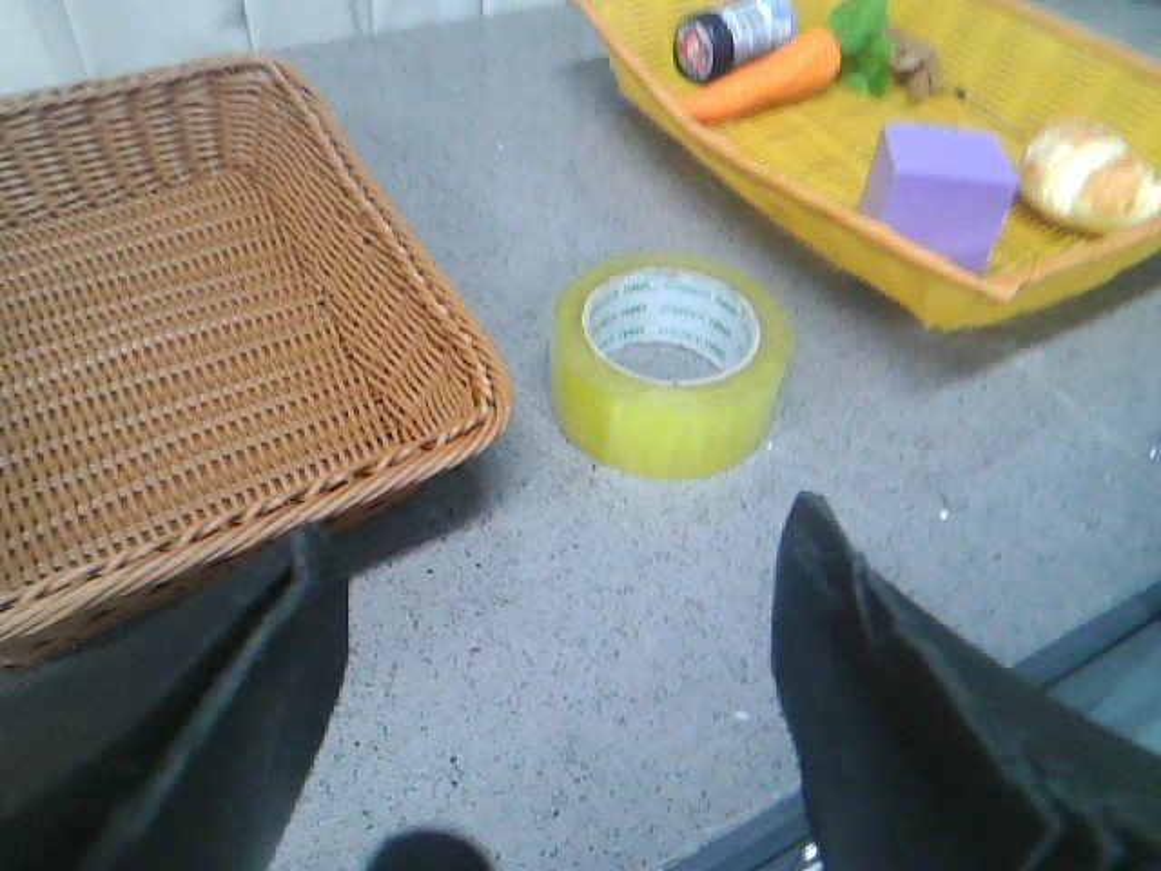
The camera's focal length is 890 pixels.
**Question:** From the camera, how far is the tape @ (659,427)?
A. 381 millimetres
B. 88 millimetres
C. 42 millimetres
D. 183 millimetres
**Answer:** A

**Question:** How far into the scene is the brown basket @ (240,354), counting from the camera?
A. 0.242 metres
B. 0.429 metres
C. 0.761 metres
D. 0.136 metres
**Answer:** B

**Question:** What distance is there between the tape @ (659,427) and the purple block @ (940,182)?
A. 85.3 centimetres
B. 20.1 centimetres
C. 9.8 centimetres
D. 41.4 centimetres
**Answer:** B

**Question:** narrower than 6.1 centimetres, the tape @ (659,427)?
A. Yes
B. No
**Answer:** B

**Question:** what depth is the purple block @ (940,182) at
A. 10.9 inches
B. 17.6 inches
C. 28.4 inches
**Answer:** B

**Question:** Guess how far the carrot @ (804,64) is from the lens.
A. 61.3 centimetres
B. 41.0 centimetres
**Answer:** A

